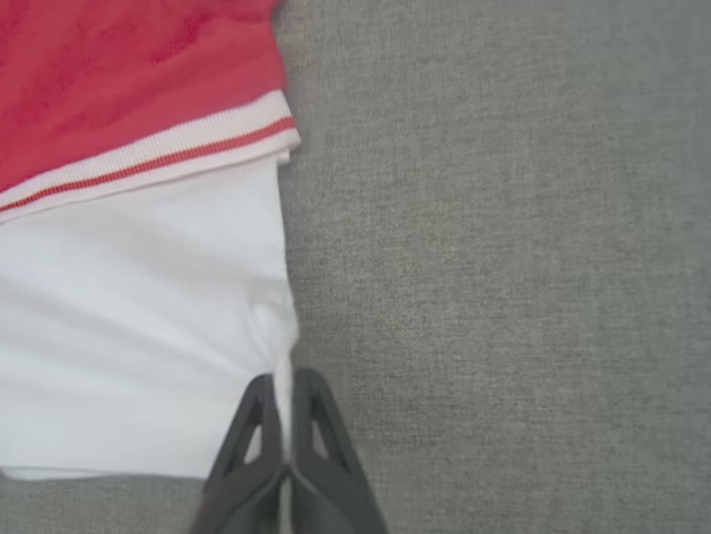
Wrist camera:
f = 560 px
Is the point at (x=629, y=442) less than 0.1 metres away from where the picture was taken? no
Is the white sleeve at pixel (x=100, y=338) nearer the camera than the point at (x=218, y=89) is? yes
What depth would a depth sensor at the camera report for the point at (x=462, y=265) in m? ~0.154 metres
Where along the depth axis is the point at (x=641, y=517), counting from the camera in m? ~0.136 metres
What's the length of the vector from the white sleeve at pixel (x=100, y=338) to the point at (x=462, y=265) in m? ~0.099 metres
Please determine how far apart the point at (x=641, y=517) and the point at (x=629, y=442) are. In m, please. ~0.018 metres
Say the depth of the point at (x=623, y=229). In m, please. ~0.154 metres
How far off is the point at (x=48, y=375) from the point at (x=623, y=229) in m? ~0.157 metres
